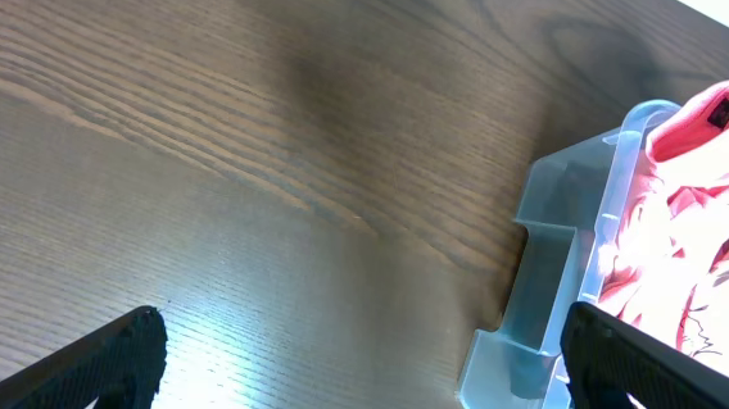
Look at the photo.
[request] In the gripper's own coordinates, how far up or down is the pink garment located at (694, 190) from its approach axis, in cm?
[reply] 4.4 down
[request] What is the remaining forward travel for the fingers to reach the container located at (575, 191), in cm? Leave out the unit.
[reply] 21.4
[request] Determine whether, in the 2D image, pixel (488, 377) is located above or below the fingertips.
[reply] below
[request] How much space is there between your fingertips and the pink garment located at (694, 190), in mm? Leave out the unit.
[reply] 260
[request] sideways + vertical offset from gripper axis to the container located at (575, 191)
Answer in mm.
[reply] 172 to the right, then 78 down
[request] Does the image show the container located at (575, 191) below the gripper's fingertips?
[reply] no
